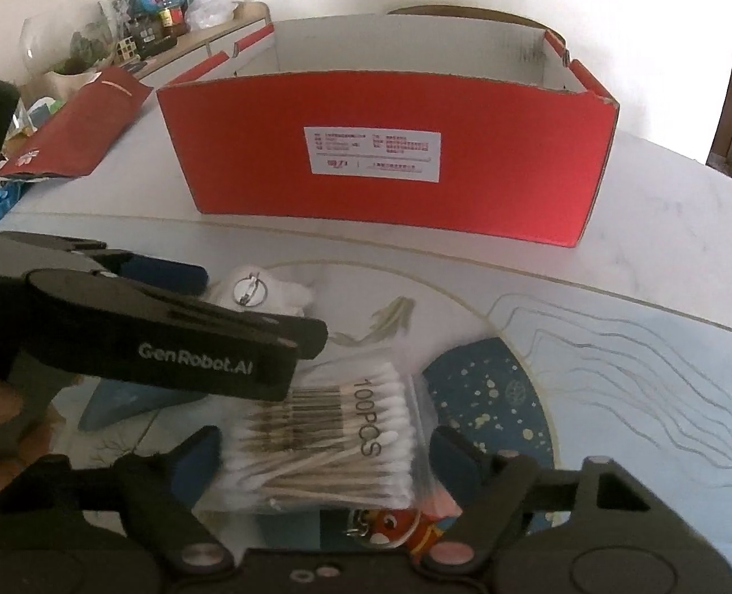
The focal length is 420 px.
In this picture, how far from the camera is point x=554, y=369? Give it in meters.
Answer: 0.198
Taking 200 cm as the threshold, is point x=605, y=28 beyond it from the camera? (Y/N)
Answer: N
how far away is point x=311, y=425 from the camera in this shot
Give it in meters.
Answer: 0.134
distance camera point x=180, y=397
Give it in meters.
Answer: 0.196
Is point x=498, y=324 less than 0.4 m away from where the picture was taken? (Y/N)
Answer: Y
